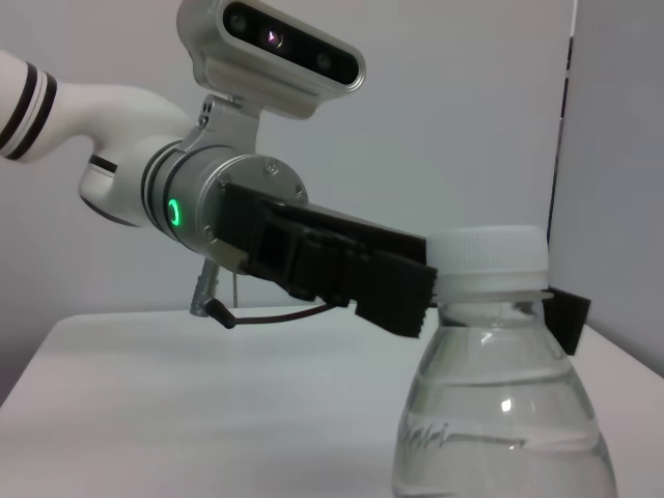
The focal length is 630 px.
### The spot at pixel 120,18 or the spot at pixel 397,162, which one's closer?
the spot at pixel 120,18

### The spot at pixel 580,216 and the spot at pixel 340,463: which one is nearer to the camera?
the spot at pixel 340,463

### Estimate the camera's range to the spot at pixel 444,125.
74.6 cm

